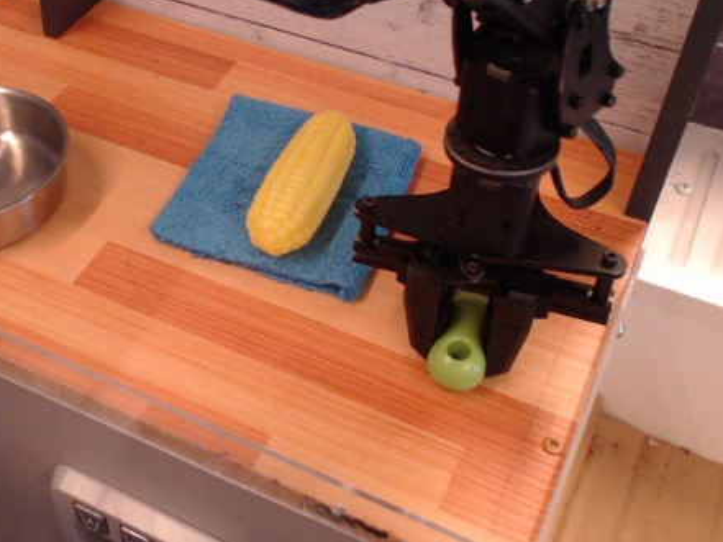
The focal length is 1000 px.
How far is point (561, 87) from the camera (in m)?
0.313
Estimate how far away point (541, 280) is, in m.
0.380
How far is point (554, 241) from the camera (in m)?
0.378
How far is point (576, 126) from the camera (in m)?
0.337
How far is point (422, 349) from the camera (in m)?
0.418
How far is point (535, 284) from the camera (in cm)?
38.1
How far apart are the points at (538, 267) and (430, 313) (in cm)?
5.0
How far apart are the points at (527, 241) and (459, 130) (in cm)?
5.8
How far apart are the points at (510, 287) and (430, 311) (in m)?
0.034
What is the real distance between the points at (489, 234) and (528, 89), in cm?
6.8
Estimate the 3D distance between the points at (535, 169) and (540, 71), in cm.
3.5
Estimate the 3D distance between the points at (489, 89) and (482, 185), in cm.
3.9
